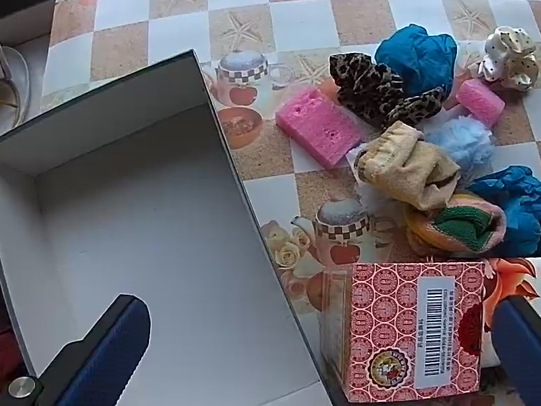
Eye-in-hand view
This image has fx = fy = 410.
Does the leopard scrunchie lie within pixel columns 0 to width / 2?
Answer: no
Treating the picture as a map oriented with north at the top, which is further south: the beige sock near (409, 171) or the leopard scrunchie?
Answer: the beige sock
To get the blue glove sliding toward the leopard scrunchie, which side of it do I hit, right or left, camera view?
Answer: right
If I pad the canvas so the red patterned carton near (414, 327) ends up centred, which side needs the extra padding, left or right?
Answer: right
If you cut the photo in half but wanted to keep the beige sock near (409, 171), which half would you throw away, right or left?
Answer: left
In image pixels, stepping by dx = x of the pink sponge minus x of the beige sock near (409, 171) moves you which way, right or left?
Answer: left
